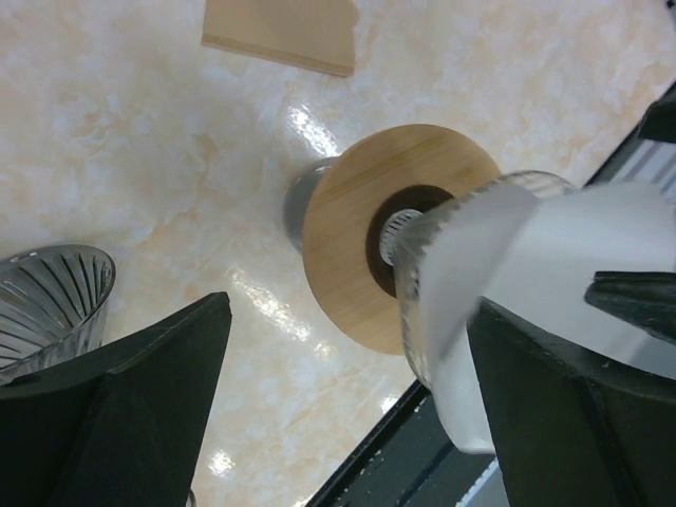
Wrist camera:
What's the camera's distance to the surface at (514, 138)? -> 0.386 m
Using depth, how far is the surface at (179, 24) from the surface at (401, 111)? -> 0.181 m
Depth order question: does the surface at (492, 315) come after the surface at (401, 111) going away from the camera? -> no
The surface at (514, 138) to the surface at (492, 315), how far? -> 0.314 m
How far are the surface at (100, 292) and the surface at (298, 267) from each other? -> 0.143 m
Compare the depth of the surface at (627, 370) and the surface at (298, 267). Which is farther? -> the surface at (298, 267)
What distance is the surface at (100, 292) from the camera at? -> 0.258 m
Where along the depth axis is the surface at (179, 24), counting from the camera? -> 0.288 m
